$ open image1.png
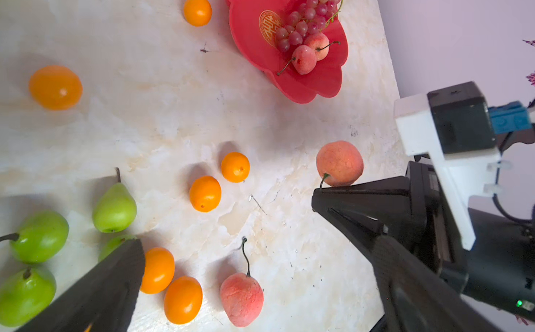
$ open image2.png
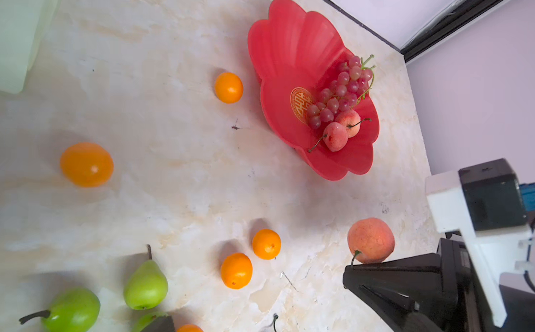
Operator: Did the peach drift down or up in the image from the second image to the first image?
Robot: up
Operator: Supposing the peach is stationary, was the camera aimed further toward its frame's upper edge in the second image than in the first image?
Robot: yes
